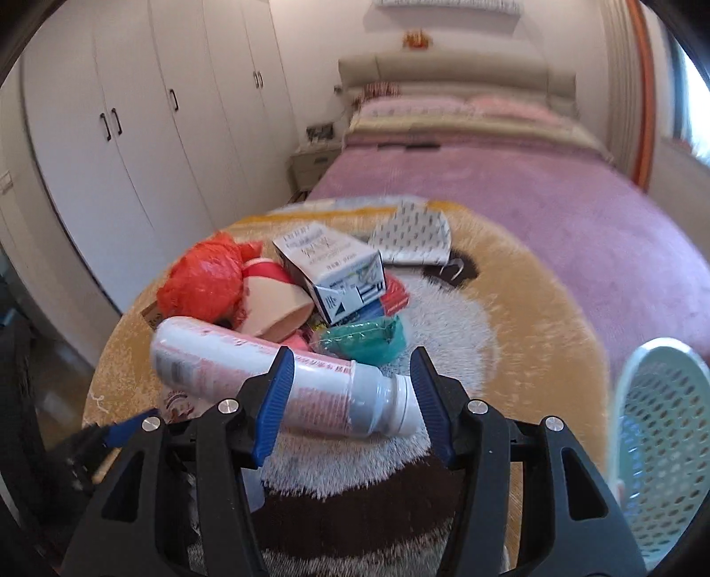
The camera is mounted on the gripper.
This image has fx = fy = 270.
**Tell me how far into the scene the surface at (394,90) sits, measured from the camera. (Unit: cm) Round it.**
151 cm or so.

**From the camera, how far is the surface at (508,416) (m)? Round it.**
Maybe 0.15 m.

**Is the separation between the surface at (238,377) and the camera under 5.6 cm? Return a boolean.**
False

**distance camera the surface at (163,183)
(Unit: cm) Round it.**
91 cm or so.

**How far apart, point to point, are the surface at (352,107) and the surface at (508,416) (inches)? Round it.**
Best guess: 80 in.

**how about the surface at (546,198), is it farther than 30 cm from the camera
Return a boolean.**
True

